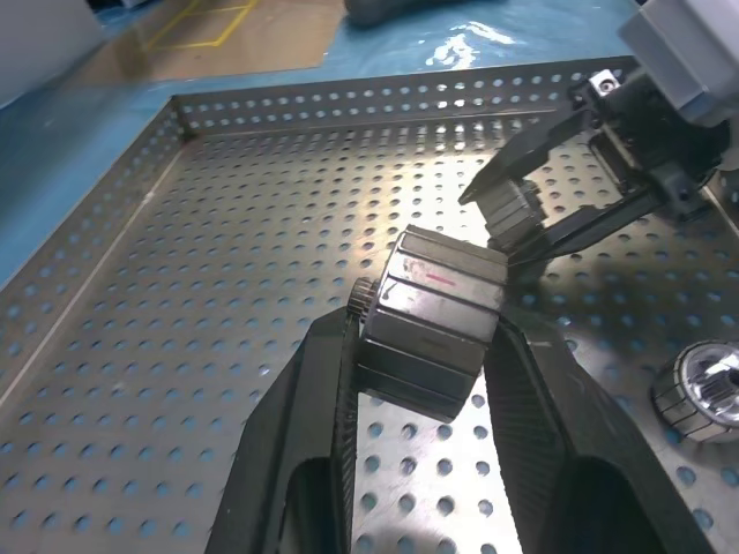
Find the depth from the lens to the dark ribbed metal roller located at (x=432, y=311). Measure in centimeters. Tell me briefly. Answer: About 8.6 cm.
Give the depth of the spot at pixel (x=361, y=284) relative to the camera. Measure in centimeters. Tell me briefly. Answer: Somewhere near 9.8 cm.
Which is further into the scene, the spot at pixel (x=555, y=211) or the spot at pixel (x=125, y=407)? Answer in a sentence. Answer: The spot at pixel (x=555, y=211) sits farther back.
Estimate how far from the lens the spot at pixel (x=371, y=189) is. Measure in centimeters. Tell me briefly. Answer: Somewhere near 31.2 cm.
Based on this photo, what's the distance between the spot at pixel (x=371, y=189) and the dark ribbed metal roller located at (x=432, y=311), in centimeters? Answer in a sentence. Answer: It comes to 23.7 cm.
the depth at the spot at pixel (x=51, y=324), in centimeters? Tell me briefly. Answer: About 25.7 cm.
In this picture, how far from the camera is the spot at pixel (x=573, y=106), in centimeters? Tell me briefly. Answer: Approximately 21.1 cm.
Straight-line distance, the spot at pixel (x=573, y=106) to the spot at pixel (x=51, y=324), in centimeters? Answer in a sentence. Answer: That's roughly 30.4 cm.
